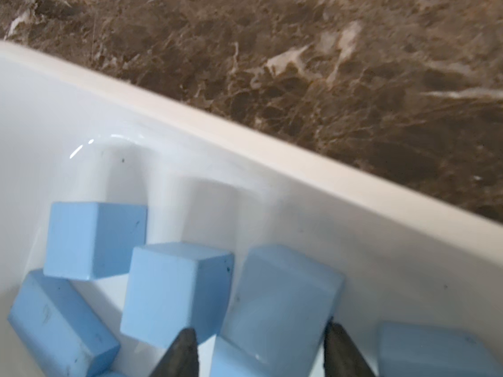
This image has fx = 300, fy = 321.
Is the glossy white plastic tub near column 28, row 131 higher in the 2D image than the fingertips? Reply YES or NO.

YES.

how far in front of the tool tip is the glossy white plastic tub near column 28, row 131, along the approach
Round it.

About 3 in.

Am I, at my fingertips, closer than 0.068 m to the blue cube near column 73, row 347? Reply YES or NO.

NO

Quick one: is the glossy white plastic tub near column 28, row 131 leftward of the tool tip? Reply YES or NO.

YES

